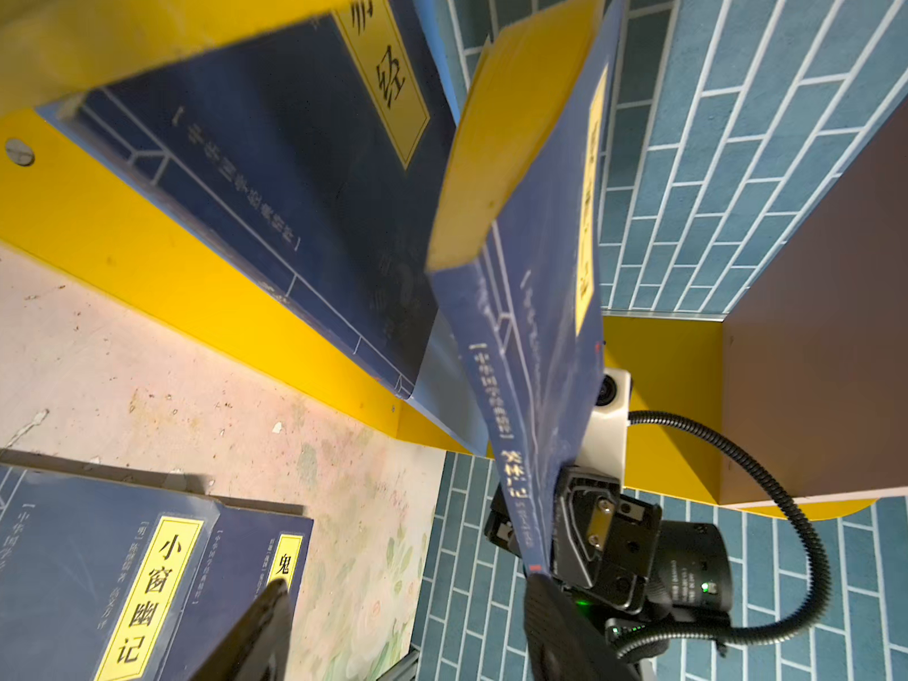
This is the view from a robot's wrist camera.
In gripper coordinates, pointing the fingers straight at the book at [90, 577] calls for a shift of 0.171 m to the left and 0.099 m down.
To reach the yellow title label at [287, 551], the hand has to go left.
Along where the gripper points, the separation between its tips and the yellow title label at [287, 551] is 0.192 m.
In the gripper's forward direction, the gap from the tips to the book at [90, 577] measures 0.080 m.
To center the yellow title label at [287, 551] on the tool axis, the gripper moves 0.109 m to the left and 0.215 m down.
